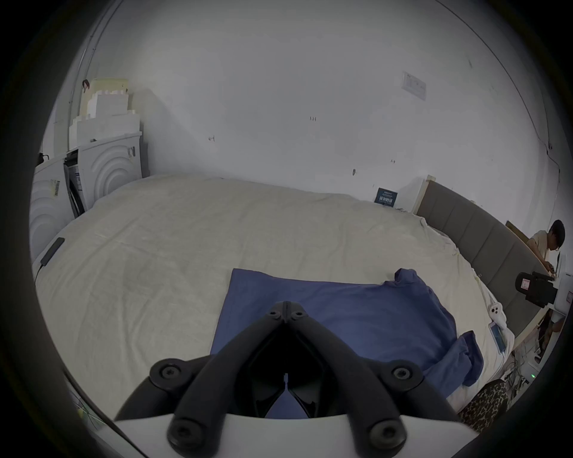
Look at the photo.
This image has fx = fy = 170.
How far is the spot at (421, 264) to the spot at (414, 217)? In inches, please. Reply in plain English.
The distance of the spot at (421, 264) from the spot at (414, 217) is about 22.6 inches.
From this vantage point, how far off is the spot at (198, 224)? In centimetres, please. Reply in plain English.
The spot at (198, 224) has a depth from the camera of 51.4 centimetres.
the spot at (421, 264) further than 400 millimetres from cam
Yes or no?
yes
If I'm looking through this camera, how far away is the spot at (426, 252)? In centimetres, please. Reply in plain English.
The camera sees the spot at (426, 252) at a depth of 58.1 centimetres.
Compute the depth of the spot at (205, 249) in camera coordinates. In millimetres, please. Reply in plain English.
The z-distance from the camera to the spot at (205, 249) is 423 millimetres.
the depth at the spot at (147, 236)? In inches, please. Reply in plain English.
Relative to the camera, the spot at (147, 236) sits at a depth of 16.2 inches.
